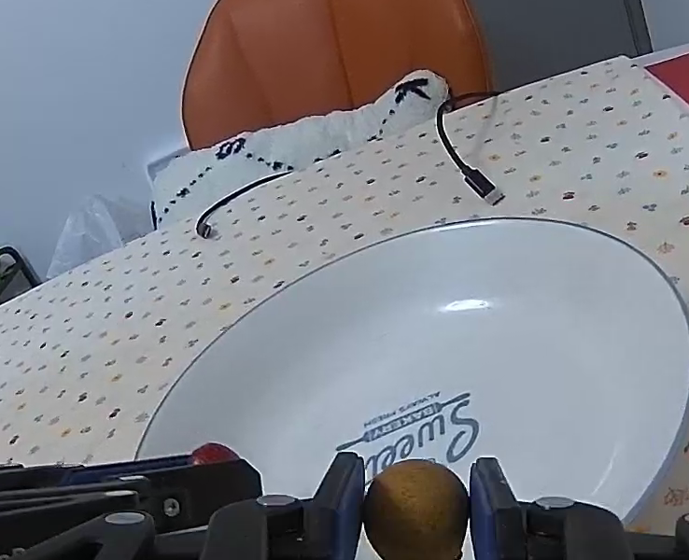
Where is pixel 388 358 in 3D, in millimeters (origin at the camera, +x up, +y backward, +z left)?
(-34, -302, -19)

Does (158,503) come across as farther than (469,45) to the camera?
No

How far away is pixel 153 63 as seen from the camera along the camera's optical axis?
173.2 centimetres

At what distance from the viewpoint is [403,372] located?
29.2 centimetres

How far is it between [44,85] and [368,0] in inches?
47.83

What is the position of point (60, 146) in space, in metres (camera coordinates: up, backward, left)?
(0.378, -1.831, 0.808)

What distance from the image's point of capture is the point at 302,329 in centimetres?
31.7

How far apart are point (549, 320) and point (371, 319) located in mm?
84

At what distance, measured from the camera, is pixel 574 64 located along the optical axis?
5.677 feet

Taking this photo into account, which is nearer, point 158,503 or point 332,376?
point 158,503

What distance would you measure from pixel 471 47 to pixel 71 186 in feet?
4.74

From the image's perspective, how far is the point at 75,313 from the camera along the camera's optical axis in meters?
0.54

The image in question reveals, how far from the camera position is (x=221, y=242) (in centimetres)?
52.6

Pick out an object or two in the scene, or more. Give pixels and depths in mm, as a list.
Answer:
- brown fruit (416, 517): 118 mm

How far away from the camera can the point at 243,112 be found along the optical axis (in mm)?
1011

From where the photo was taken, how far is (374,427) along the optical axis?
0.27 meters

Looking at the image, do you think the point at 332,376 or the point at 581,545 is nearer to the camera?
the point at 581,545

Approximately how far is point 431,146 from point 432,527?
0.43m
